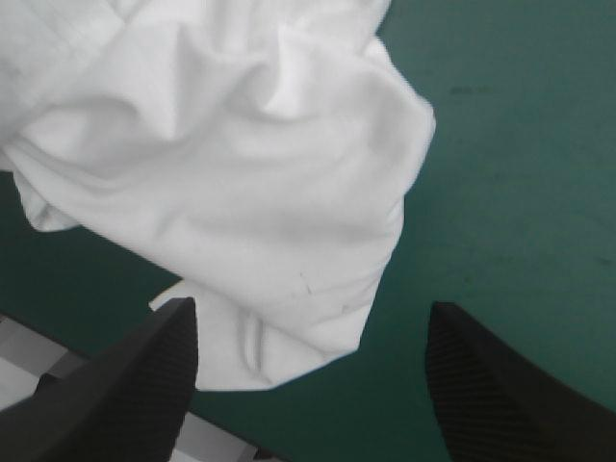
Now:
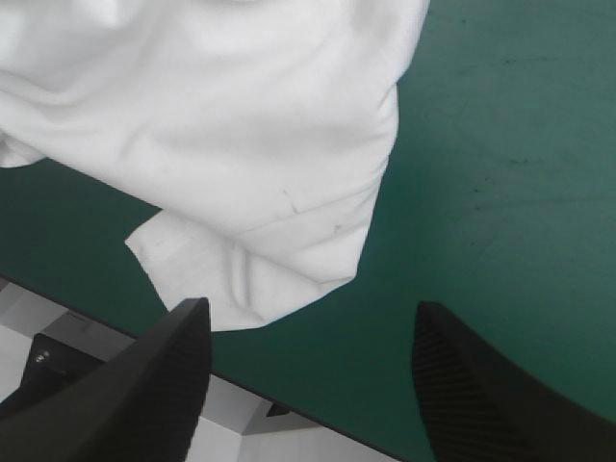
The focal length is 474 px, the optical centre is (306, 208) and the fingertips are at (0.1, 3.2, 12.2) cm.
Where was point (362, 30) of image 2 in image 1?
[378, 151]
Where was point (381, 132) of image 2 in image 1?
[388, 231]
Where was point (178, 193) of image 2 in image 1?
[205, 269]
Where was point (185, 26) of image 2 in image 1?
[226, 134]
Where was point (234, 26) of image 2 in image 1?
[268, 137]
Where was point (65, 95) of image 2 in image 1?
[114, 182]
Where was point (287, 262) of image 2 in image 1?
[298, 334]
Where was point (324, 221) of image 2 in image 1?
[334, 301]
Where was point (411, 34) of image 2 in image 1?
[418, 157]
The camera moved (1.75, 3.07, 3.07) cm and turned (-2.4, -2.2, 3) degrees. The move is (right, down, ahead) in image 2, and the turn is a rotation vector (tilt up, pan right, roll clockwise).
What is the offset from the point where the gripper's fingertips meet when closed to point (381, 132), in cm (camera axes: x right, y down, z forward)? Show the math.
In image 1: (388, 231)
Lens distortion: small
Without the rotation = (388, 231) rotated by (2.4, 2.2, -3) degrees = (407, 206)
Shift in y = 206 - 132 = 74 px
Pixels from centre = 206 - 208 = -2 px
Depth = (focal length * move down - pixels from centre * move ahead) / shift = (474 * 3.07 - (-2) * 3.07) / 74 = (1455.18 - (-6.14)) / 74 = 1461.32 / 74 = 19.7 cm
Right of the camera = (x - centre x) * depth / focal length = (381 - 306) * 19.7 / 474 = 3.1 cm
Down from the camera = (y - centre y) * depth / focal length = (132 - 208) * 19.7 / 474 = -3.2 cm
Offset = (right, down, depth) - fingertips = (3.1, -3.2, 19.7) - (0.1, 3.2, 12.2) = (3.0, -6.4, 7.5) cm
Between the fingers? no
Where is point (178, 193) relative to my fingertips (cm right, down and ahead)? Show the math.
In image 1: (205, 269)
Lens distortion: small
Without the rotation = (205, 269) rotated by (2.4, 2.2, -3) degrees = (227, 253)
Shift in y = 253 - 193 = 60 px
Pixels from centre = 253 - 208 = 45 px
Depth = (focal length * move down - pixels from centre * move ahead) / shift = (474 * 3.07 - 45 * 3.07) / 60 = (1455.18 - 138.15) / 60 = 1317.03 / 60 = 22.0 cm
Right of the camera = (x - centre x) * depth / focal length = (178 - 306) * 22.0 / 474 = -5.9 cm
Down from the camera = (y - centre y) * depth / focal length = (193 - 208) * 22.0 / 474 = -0.7 cm
Offset = (right, down, depth) - fingertips = (-5.9, -0.7, 22.0) - (0.1, 3.2, 12.2) = (-6.0, -3.9, 9.8) cm
Between the fingers? no
